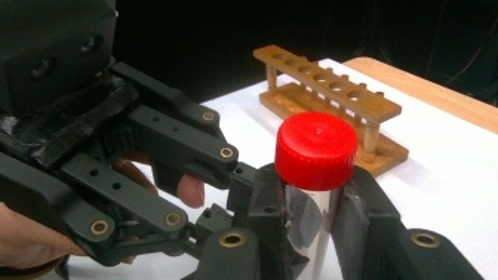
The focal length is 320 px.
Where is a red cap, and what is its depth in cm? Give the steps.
Location: (316, 138)
Edges: (311, 190), (320, 113)
Size in the image = sqrt((320 - 311)**2 + (190 - 113)**2) = 78 px
Real size ~ 1.8 cm
Distance from the camera = focal length * real size / size in the image = 320 * 1.8 / 78 = 7.4 cm
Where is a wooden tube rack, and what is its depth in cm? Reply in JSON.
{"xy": [325, 94], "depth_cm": 36.3}
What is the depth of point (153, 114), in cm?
13.9
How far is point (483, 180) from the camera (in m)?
0.350
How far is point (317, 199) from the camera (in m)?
0.076
